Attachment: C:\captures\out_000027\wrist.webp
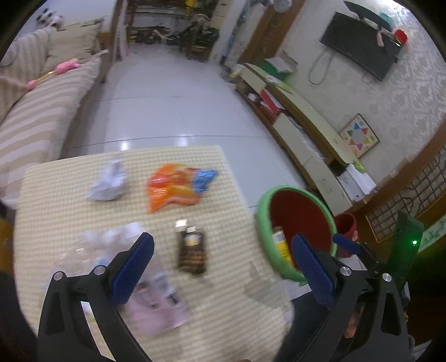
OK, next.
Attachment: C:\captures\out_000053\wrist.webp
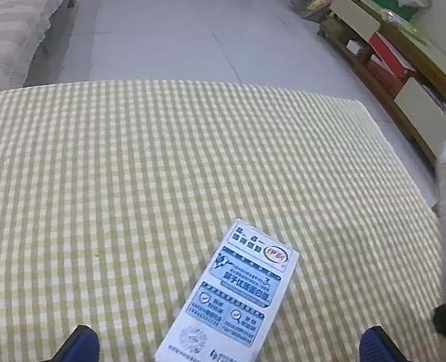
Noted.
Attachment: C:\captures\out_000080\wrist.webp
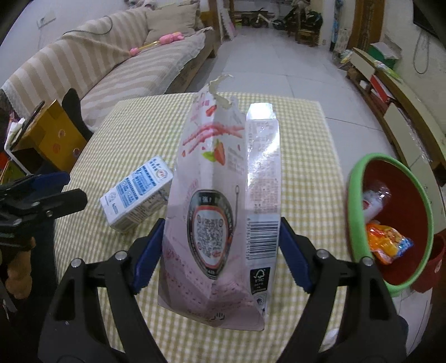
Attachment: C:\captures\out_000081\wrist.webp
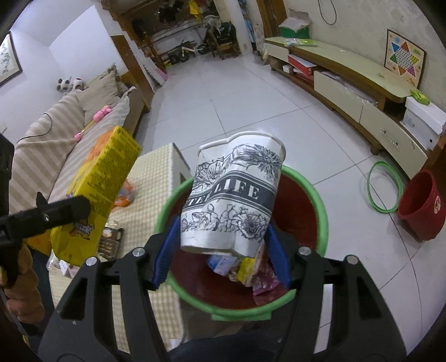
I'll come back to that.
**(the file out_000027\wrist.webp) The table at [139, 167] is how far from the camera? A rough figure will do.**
Around 336 mm

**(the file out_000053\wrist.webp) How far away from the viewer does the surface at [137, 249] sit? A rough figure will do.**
Around 223 mm

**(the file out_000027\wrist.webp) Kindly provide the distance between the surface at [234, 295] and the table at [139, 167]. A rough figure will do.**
Around 315 mm

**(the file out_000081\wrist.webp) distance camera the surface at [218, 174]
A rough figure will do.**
Around 113 mm

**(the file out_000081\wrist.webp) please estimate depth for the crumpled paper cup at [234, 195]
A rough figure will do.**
Around 97 mm

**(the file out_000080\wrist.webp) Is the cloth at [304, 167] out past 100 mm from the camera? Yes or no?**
Yes

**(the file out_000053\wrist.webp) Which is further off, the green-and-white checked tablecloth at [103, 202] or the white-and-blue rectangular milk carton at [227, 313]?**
The green-and-white checked tablecloth

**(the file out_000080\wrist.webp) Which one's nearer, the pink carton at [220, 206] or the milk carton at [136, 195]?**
The pink carton

